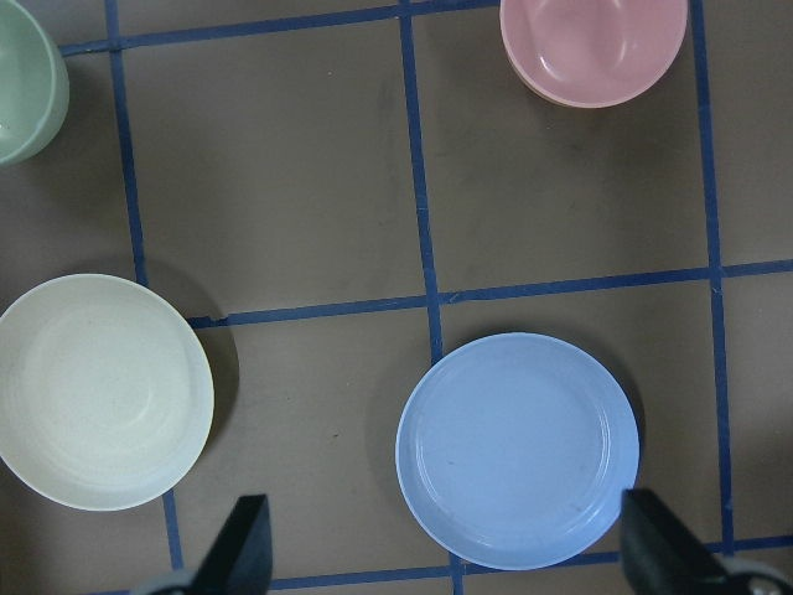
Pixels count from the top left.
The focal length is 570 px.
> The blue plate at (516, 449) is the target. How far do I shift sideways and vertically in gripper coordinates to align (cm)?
8.7 to the right; 10.3 down
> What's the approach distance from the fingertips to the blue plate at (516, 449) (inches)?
12.8
